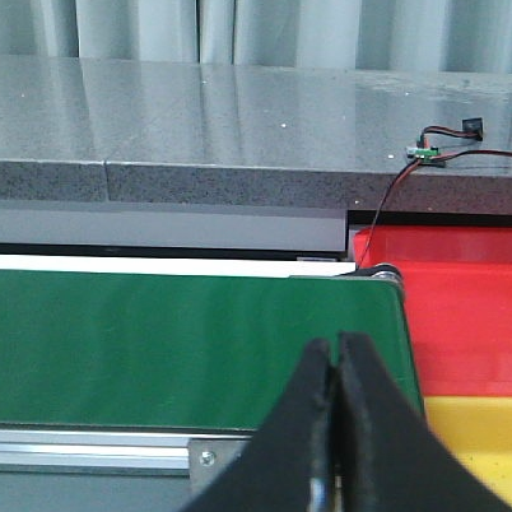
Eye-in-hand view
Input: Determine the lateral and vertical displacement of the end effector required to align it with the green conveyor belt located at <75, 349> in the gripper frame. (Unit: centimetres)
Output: left 14.3 cm, down 11.8 cm
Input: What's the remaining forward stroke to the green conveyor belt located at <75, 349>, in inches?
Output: 7.7 in
